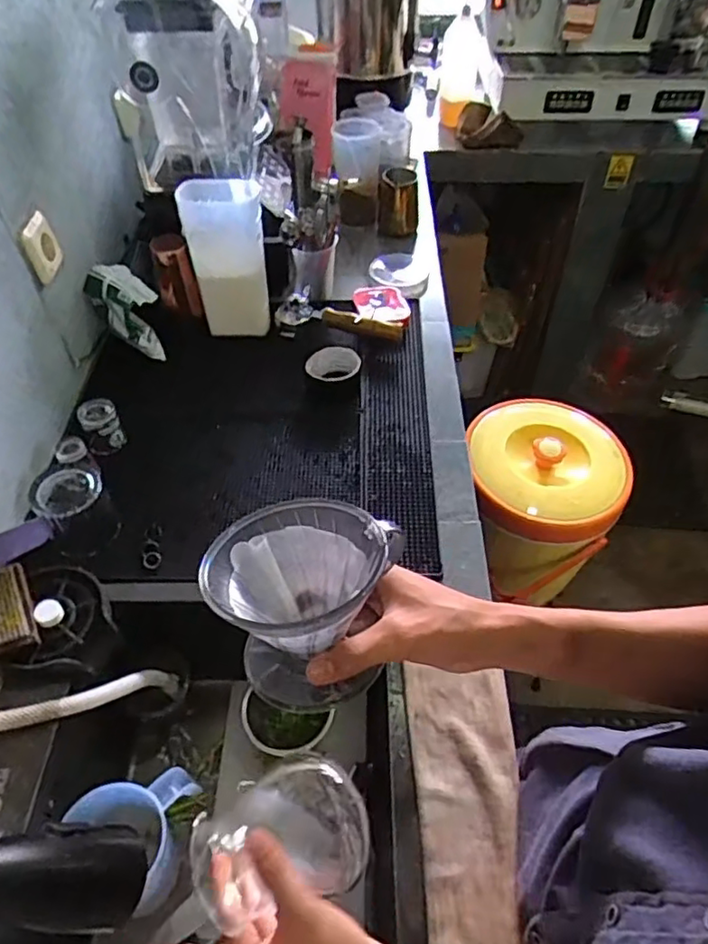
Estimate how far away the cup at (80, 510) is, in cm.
77.0
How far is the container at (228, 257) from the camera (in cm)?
101.9
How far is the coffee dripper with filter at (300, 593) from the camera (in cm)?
40.8
